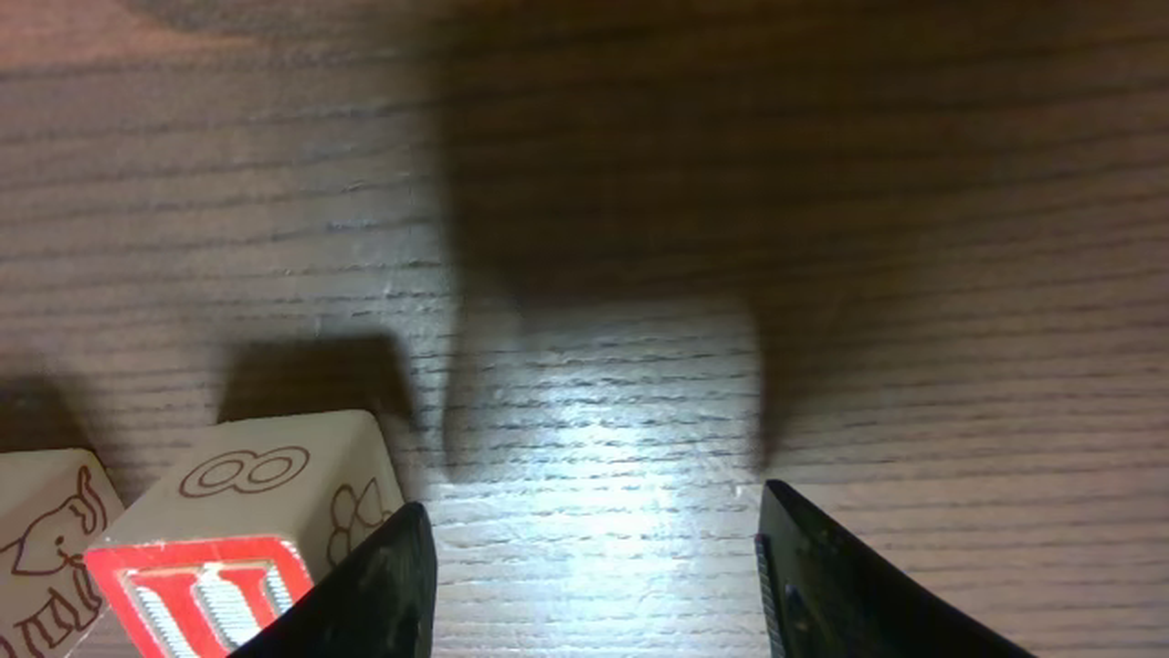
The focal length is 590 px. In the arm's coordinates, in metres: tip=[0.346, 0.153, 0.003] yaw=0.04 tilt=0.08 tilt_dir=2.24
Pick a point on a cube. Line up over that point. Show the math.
Cube: at (269, 501)
Going straight down, the gripper lands at: (581, 493)
Offset right in the picture ≈ -0.042 m
Offset up in the picture ≈ 0.015 m
Picture right, in the arm's axes = (cos(yaw), sin(yaw)) = (cos(0.04), sin(0.04)) = (0.999, 0.040)
Picture up, in the arm's axes = (-sin(yaw), cos(yaw)) = (-0.040, 0.999)
Move = offset right * picture right + offset up * picture up = -0.042 * (0.999, 0.040) + 0.015 * (-0.040, 0.999) = (-0.043, 0.013) m
New position = tip + move = (0.346, 0.153) + (-0.043, 0.013) = (0.303, 0.166) m
Length of the move = sqrt((-0.043)^2 + 0.013^2) = 0.045 m
Lined up before moving (within 0.02 m)? 0.045 >= 0.02, so no
